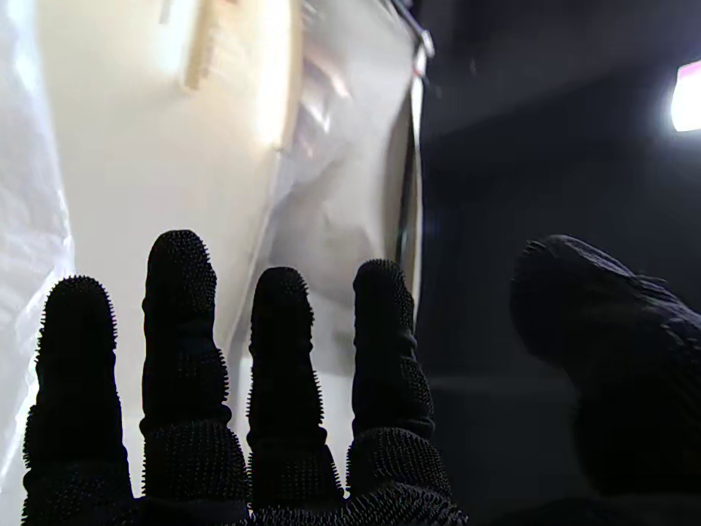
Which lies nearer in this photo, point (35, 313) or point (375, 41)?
point (35, 313)

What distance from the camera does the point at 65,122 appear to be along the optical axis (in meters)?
0.465

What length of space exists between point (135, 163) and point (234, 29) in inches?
12.63

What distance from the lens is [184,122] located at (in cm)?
57.4

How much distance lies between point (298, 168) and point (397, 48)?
0.663m

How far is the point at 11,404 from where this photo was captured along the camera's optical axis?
1.234 ft

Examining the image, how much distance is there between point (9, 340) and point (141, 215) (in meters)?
0.203

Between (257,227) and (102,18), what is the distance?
1.163 feet

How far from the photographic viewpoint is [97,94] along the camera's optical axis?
50.0cm

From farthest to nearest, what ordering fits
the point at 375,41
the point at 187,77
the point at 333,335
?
the point at 375,41 → the point at 333,335 → the point at 187,77

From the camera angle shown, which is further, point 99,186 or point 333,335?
point 333,335

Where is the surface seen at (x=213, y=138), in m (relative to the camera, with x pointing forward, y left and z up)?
(0.592, 0.203, 0.184)

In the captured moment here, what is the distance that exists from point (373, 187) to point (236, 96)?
420mm

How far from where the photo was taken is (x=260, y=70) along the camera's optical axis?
67.4 centimetres

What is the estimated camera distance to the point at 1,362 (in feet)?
1.231

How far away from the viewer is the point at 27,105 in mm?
437

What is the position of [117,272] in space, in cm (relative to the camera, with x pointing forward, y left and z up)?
(47.8, 28.6, -1.1)

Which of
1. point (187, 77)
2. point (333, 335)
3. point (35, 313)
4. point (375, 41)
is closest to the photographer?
point (35, 313)

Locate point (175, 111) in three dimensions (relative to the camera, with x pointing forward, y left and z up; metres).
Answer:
(0.570, 0.252, 0.217)

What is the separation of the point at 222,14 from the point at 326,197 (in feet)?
1.189

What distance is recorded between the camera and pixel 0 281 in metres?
0.386

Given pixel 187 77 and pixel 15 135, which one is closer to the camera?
pixel 15 135

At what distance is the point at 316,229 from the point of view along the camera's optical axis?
783mm
